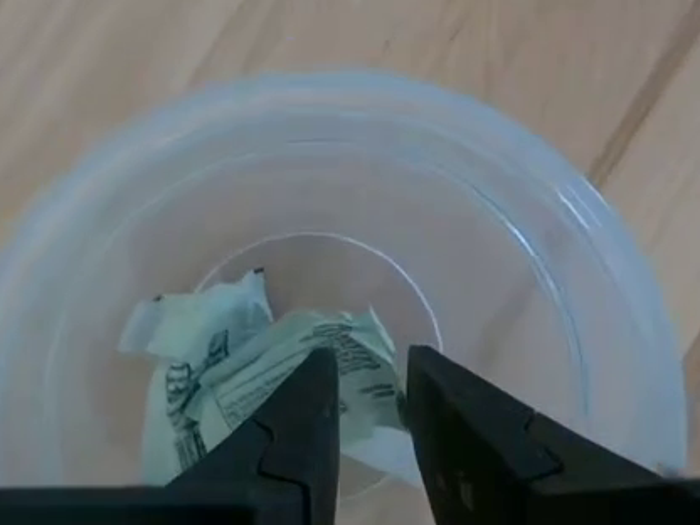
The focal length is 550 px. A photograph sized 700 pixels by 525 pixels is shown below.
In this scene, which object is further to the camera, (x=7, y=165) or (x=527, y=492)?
(x=7, y=165)

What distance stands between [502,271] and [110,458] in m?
0.103

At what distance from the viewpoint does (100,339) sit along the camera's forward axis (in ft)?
0.401

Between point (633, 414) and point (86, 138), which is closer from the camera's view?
point (86, 138)

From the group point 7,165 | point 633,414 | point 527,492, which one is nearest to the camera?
point 527,492

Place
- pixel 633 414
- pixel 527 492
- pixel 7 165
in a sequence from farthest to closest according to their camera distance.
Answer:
1. pixel 633 414
2. pixel 7 165
3. pixel 527 492

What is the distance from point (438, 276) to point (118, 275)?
75 mm

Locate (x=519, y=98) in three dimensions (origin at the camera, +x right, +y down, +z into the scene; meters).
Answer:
(0.041, -0.040, 0.135)

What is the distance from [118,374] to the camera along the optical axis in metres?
0.123

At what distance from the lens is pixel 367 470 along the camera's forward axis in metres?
0.129

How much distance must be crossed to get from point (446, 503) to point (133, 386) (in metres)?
0.077

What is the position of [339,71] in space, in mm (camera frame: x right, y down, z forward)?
(-3, -44, 127)

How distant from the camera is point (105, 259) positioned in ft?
0.399

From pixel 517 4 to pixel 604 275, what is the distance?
70 millimetres

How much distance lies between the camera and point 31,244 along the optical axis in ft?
0.377

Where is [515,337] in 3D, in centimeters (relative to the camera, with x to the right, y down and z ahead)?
(4.0, 1.8, 13.5)

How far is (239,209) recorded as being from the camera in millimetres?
126

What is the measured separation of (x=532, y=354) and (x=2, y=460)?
4.95 inches

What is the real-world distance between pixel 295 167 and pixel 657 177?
0.091 meters

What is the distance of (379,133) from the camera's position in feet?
0.422

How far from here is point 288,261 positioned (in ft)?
0.416

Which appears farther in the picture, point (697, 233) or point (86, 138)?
point (697, 233)

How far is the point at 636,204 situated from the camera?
0.140 m
